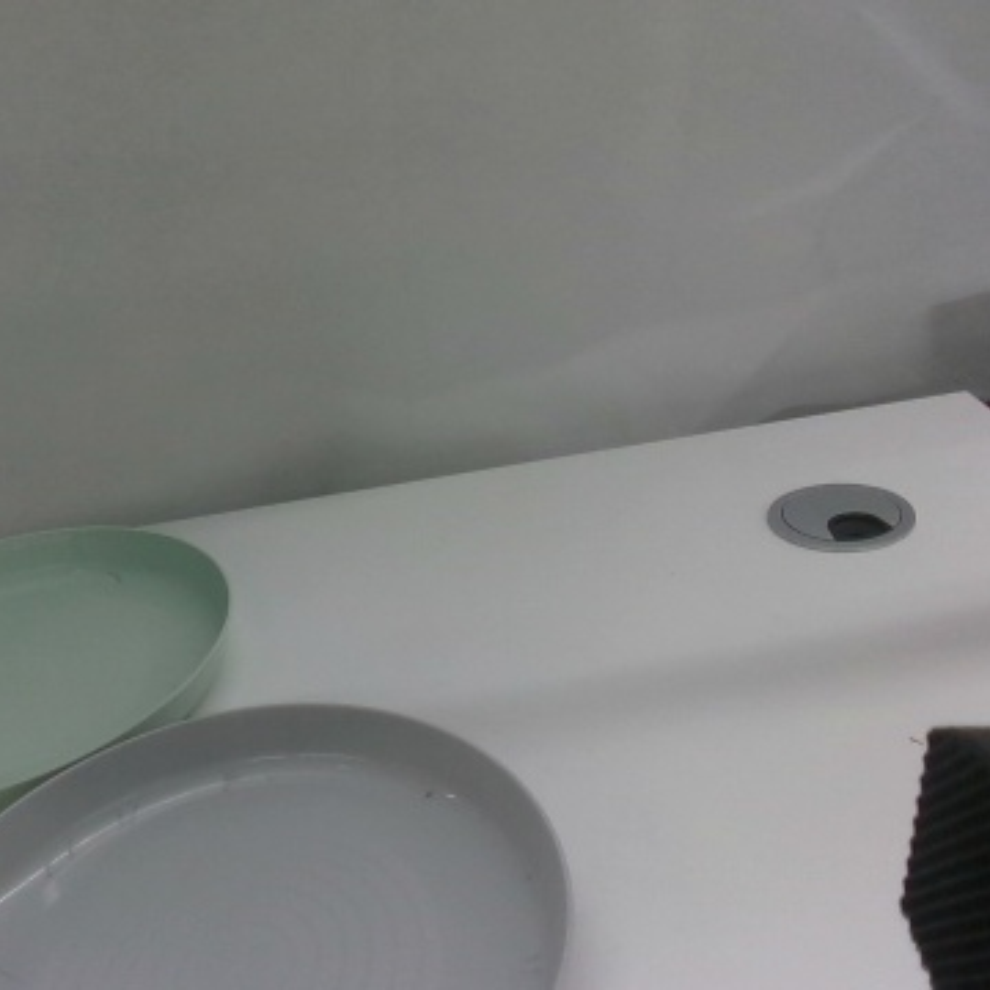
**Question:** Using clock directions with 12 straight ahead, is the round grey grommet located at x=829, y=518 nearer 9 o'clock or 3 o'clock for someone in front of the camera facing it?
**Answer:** 9 o'clock.

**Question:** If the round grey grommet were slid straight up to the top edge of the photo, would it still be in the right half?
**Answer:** Yes.

